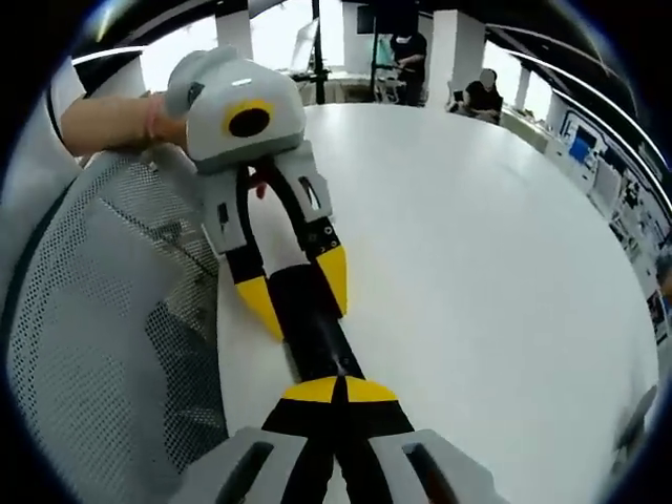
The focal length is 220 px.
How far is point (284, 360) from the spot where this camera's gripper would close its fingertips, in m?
0.05

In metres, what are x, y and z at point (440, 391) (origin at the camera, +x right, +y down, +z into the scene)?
(0.073, 0.087, 0.128)

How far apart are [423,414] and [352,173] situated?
0.29 meters

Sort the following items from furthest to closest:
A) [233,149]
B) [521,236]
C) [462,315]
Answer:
1. [521,236]
2. [462,315]
3. [233,149]

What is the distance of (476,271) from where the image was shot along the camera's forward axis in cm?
18.8

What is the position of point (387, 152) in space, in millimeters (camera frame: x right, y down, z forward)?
(86, -197, 331)

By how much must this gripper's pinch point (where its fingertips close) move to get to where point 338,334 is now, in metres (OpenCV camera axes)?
(-0.010, -0.012, 0.016)

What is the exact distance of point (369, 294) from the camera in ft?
0.57

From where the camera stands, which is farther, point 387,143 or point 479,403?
point 387,143

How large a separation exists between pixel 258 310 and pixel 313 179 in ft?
0.31

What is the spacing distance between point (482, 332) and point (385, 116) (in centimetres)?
58.6

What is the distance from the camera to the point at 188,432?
0.12 metres

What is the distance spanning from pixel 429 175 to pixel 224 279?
304 mm

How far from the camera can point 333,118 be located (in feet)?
1.52

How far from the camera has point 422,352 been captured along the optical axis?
5.76 inches

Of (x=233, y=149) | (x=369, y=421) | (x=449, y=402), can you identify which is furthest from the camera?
(x=449, y=402)

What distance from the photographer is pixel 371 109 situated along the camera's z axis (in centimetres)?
53.8

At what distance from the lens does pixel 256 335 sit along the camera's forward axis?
0.15 m

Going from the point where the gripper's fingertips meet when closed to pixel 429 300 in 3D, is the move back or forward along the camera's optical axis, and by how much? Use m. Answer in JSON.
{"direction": "forward", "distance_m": 0.044}

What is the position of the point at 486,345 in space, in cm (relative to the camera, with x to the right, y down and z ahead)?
(12.3, 6.3, 14.5)

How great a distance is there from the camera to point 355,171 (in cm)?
28.8

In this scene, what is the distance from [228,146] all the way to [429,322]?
0.18m

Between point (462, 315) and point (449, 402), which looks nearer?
point (449, 402)

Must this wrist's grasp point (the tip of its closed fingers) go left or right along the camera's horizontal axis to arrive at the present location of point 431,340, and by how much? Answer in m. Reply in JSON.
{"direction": "right", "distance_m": 0.060}

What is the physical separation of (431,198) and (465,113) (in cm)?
264.0

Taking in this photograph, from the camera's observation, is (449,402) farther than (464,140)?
No

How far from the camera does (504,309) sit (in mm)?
163
